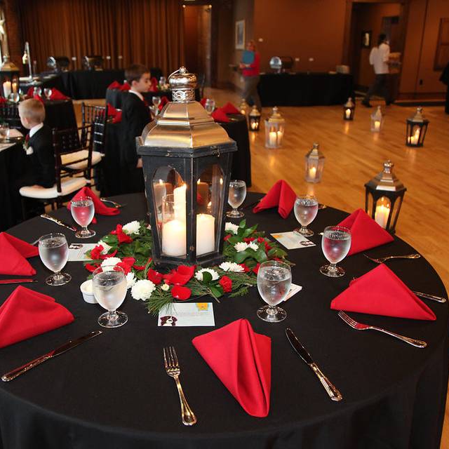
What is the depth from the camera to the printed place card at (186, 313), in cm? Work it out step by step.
Edges: (158, 314), (213, 314)
Actual size across the line of sight ~ 15.2 cm
Size in the image = 213 - 158 = 55 px
Focal length ~ 460 px
Distance = focal length * actual size / size in the image = 460 * 15.2 / 55 = 127.1 cm
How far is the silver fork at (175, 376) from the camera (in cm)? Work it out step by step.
Edges: (166, 347), (190, 426)
Actual size across the line of sight ~ 18.5 cm
Size in the image = sqrt((190 - 166)**2 + (426 - 347)**2) = 83 px
Distance = focal length * actual size / size in the image = 460 * 18.5 / 83 = 102.5 cm
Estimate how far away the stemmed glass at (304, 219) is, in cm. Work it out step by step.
Edges: (308, 196), (300, 234)
Actual size across the line of sight ~ 14.4 cm
Size in the image = sqrt((308 - 300)**2 + (234 - 196)**2) = 39 px
Distance = focal length * actual size / size in the image = 460 * 14.4 / 39 = 169.8 cm
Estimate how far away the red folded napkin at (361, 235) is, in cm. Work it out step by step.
Edges: (348, 255), (393, 236)
Actual size across the line of sight ~ 17.1 cm
Size in the image = sqrt((393 - 348)**2 + (255 - 236)**2) = 49 px
Distance = focal length * actual size / size in the image = 460 * 17.1 / 49 = 160.5 cm
